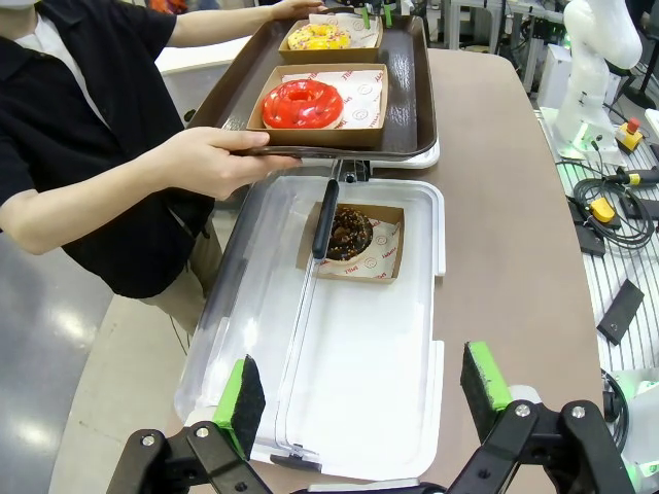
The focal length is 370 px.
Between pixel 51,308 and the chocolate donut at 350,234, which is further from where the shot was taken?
pixel 51,308
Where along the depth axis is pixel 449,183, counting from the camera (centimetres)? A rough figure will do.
about 63 cm
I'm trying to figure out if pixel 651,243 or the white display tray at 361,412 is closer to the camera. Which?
the white display tray at 361,412
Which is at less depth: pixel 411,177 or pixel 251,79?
pixel 251,79
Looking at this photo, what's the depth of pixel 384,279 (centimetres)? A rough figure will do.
about 50 cm
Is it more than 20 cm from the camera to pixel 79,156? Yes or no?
yes
